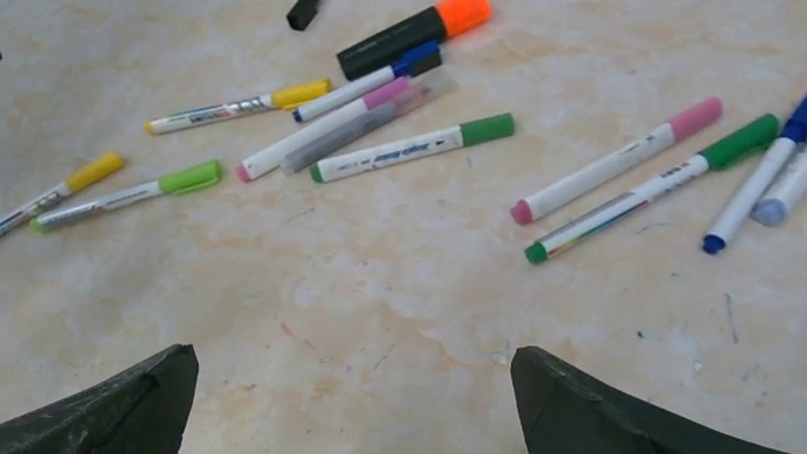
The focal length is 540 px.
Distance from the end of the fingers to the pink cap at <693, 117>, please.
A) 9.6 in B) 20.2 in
A) 9.6 in
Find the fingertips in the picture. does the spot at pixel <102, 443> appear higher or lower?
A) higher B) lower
B) lower
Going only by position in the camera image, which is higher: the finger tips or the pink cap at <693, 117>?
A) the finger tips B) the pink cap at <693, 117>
B) the pink cap at <693, 117>
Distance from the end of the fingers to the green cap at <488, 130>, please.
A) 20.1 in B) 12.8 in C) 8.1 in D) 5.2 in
C) 8.1 in
